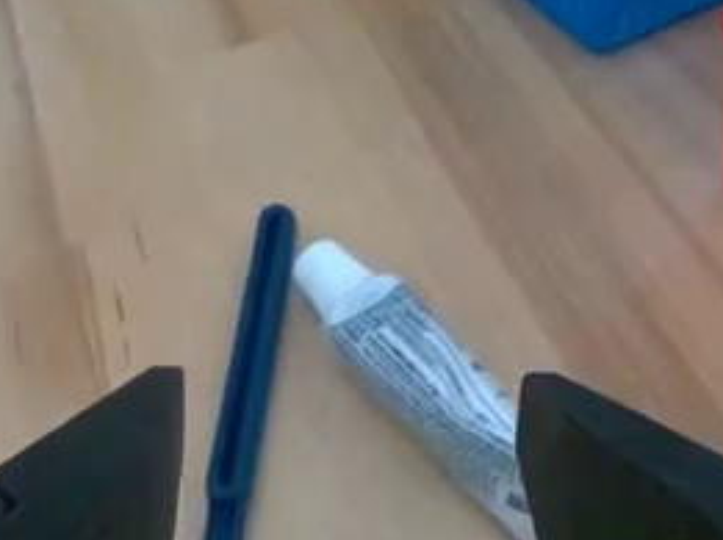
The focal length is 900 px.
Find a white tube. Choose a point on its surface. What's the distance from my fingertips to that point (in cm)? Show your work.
Where the fingertips would meet: at (372, 404), depth ≈ 10.9 cm
White tube: at (416, 366), depth ≈ 19.9 cm
Forward = object depth - fingertip depth = 19.9 - 10.9 = 9.0 cm
Right of the fingertips ≈ 1.9 cm
Down from the fingertips ≈ 0.7 cm
Total distance = sqrt(forward^2 + right^2 + down^2) = sqrt(9.0^2 + 1.9^2 + 0.7^2) = 9.2 cm
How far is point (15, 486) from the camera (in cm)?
7.4
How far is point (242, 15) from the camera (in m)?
0.321
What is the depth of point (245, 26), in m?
0.317
